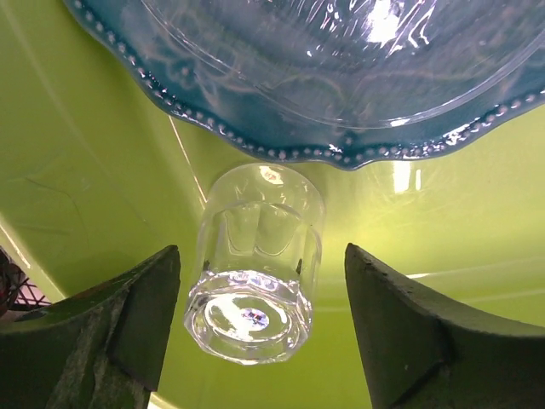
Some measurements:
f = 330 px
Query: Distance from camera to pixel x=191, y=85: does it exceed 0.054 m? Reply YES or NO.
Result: YES
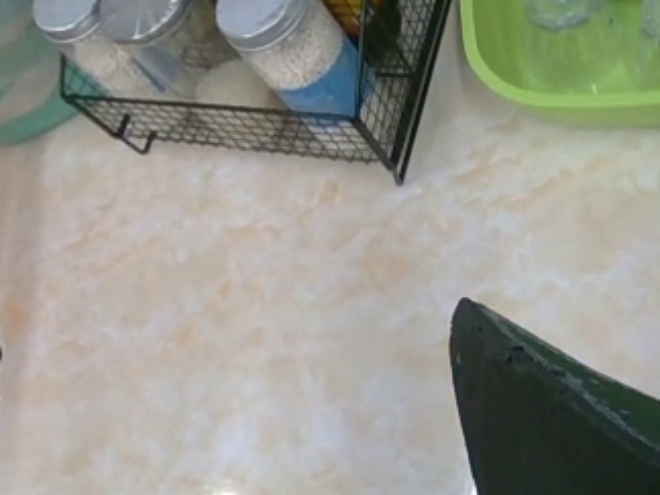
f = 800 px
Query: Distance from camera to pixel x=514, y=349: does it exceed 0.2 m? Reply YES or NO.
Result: NO
